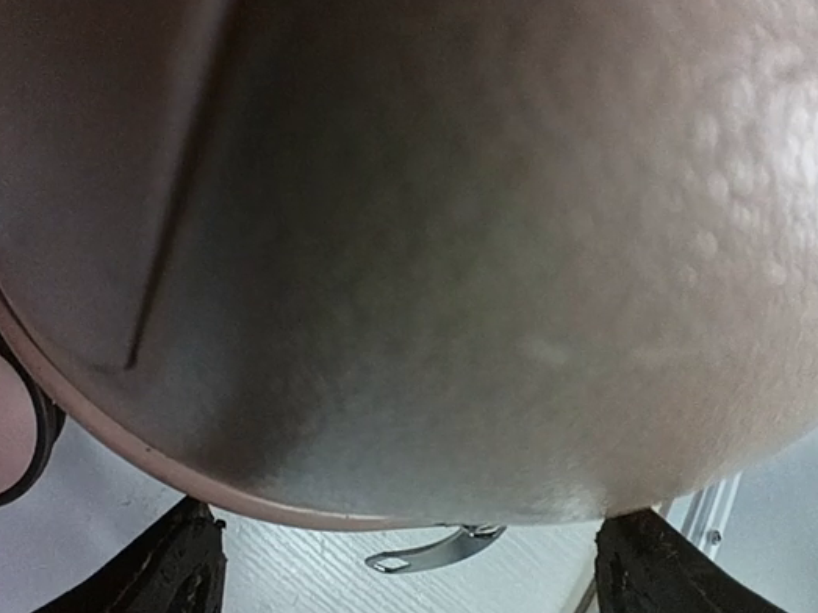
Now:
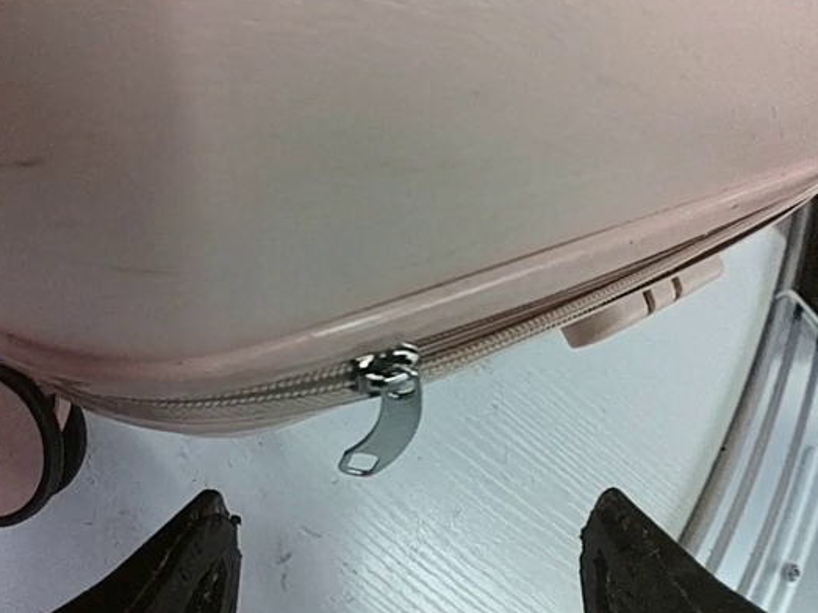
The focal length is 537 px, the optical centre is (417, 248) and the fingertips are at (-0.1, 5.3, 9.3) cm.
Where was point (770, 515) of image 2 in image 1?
[694, 500]
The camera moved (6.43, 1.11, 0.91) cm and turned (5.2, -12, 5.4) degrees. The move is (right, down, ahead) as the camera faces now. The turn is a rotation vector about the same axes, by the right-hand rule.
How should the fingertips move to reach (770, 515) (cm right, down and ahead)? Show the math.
Match in image 1: (694, 500)
Lens distortion: too large to triangulate
Depth by eye ≈ 23.0 cm
Right of the camera ≈ 19.9 cm
Down from the camera ≈ 15.1 cm
From the fingertips = (right, down, depth) - fingertips = (19.9, 15.1, 23.0) - (-0.1, 5.3, 9.3) = (20.0, 9.8, 13.7) cm
If I closed now, would that point be between the fingertips? no
